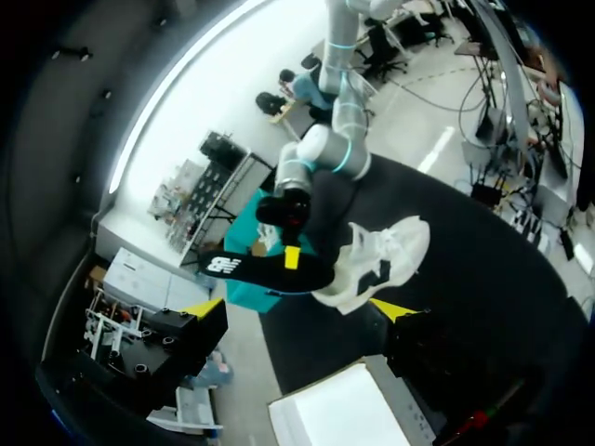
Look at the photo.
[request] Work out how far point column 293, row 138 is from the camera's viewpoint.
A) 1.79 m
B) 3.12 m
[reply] B
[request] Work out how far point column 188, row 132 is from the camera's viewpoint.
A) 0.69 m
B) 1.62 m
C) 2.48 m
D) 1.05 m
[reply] C
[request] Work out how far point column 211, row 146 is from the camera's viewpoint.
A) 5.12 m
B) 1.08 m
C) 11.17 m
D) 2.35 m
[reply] D
